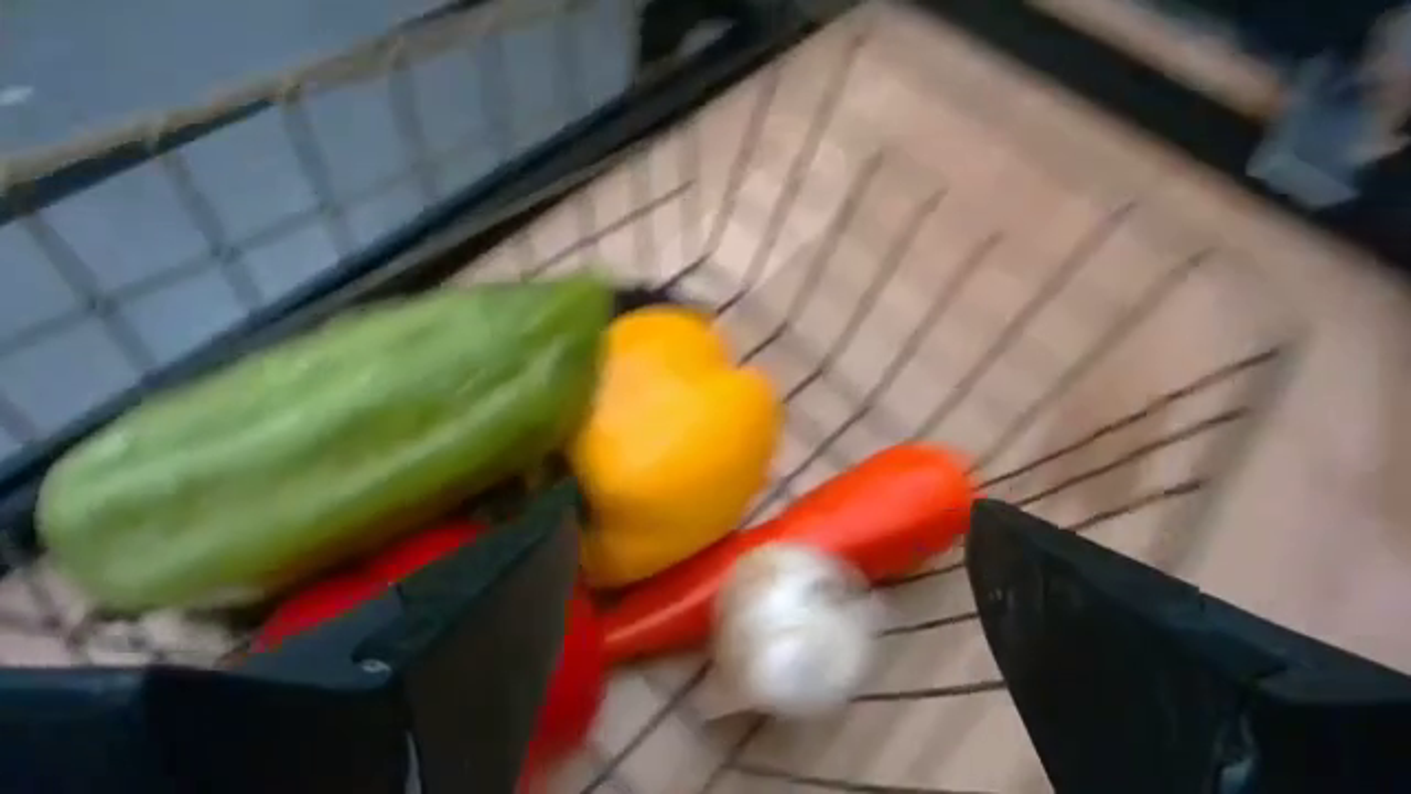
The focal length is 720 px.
open gripper how much for the garlic bulb in cm? Leave out the unit.
4.6
Distance between the carrot @ [849, 519] and the garlic bulb @ [794, 629] please
I need it in cm. Leave out the unit.
5.3
What depth does the camera see the carrot at in cm? Leave out the unit.
23.8
Work out whether the cucumber or the pepper is the more distant one.
pepper
